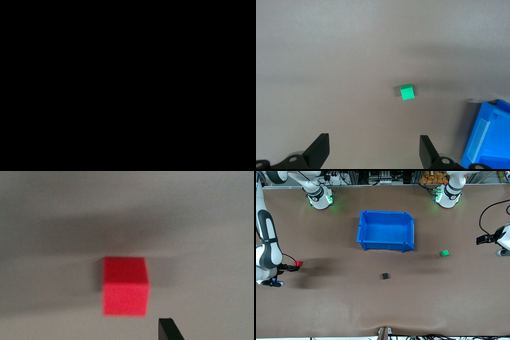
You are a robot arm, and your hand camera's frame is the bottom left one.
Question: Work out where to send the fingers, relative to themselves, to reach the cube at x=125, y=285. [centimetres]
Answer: 3.4 right, then 0.6 up, then 4.8 forward

